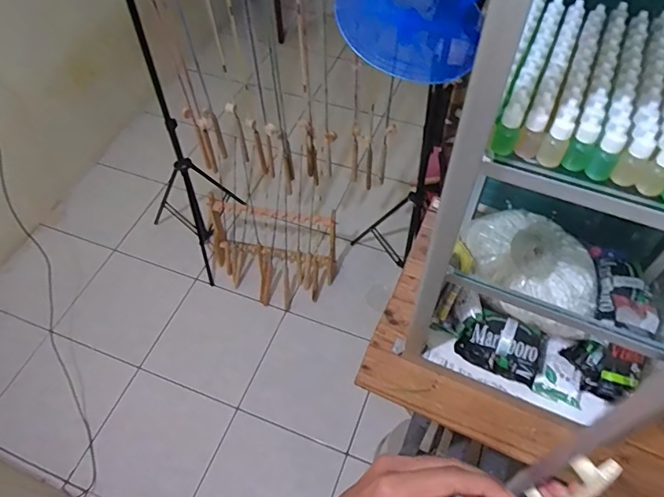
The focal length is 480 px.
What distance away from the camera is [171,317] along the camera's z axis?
177.0 centimetres

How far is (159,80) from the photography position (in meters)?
1.292

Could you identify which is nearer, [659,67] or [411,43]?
[659,67]

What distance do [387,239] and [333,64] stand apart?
819 mm

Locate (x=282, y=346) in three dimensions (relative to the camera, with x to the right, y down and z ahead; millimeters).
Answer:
(-177, 348, 1690)

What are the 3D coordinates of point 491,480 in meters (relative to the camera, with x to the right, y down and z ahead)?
(0.115, 0.168, 0.345)

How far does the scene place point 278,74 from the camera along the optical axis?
49.67 inches

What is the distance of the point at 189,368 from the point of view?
1660 millimetres

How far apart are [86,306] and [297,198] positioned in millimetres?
905

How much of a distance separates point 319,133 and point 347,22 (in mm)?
747

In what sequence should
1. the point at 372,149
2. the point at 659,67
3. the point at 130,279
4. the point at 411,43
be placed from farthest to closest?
the point at 130,279, the point at 372,149, the point at 411,43, the point at 659,67

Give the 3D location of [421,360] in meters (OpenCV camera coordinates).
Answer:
(0.155, 0.194, 0.826)

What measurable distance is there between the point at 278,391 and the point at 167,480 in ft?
1.385

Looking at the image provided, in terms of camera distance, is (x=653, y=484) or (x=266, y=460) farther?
(x=266, y=460)

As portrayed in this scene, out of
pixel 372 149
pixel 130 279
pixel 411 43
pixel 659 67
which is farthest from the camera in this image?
pixel 130 279

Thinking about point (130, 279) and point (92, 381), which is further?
point (130, 279)

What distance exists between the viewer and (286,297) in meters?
1.771

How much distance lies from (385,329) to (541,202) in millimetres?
349

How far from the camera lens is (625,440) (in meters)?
0.728

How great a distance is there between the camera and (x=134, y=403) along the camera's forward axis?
159.9 cm

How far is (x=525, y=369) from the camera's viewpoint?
2.451ft

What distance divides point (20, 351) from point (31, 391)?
0.485 ft

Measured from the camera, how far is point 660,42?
0.504 metres
